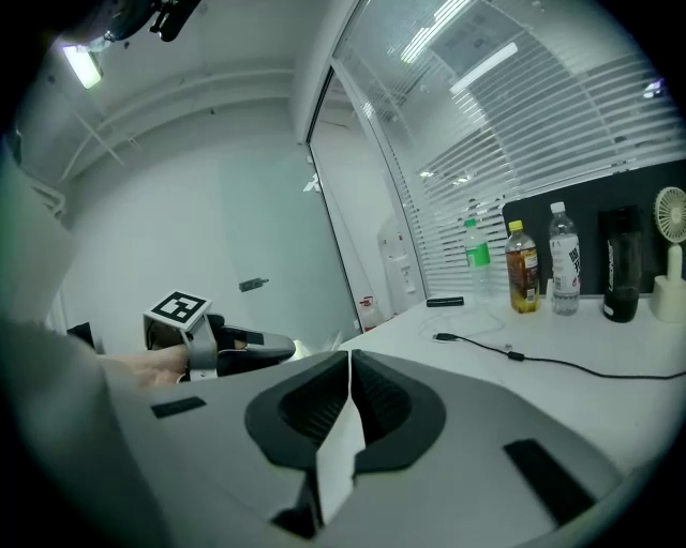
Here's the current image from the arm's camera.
Query: Is the spot at (381, 156) nearer to the point the photo was taken from than the spot at (462, 149)?
Result: nope
Query: How far off is the spot at (375, 267) from the spot at (381, 156), in m?
Result: Around 1.45 meters, point to point.
Query: Quick one: depth of the spot at (262, 242), in m?
Result: 1.22 meters, roughly.
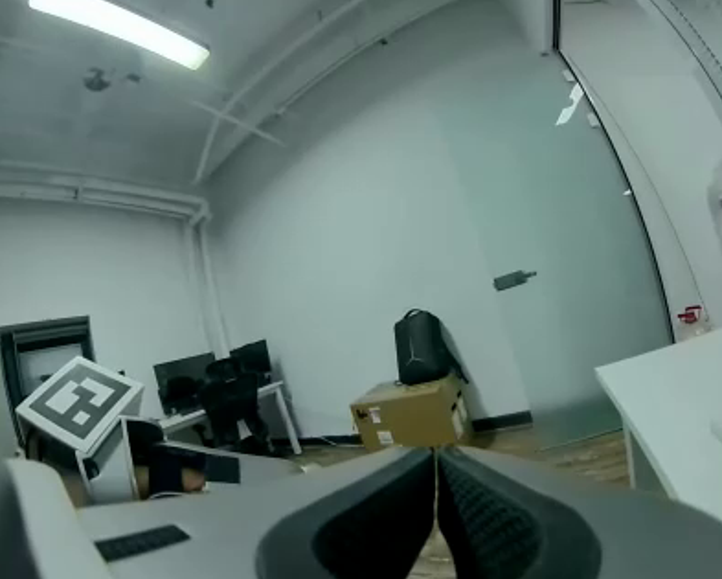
Query: Is the spot at (287, 149) nearer to the point the photo was taken from than the spot at (631, 103)?
Result: nope
Query: How far off is the spot at (658, 230) from the spot at (287, 149), in m?
Result: Around 3.10 meters, point to point.
Query: Quick one: depth of the spot at (500, 442), in m?
Result: 1.49 meters, roughly.
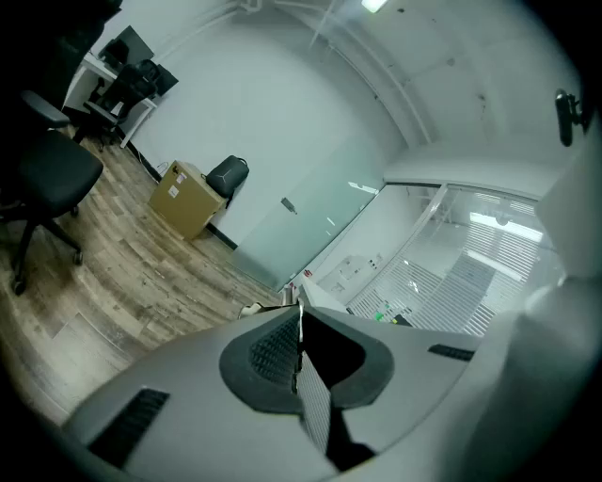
Query: Is the spot at (316, 278) nearer to the point the photo was taken from than the spot at (420, 184)?
Result: nope
Query: How far off is the spot at (345, 178) from the spot at (372, 121), in m?
Result: Around 1.22 meters, point to point.
Query: Quick one: depth of the spot at (271, 146), in m?
Result: 1.58 meters, roughly.
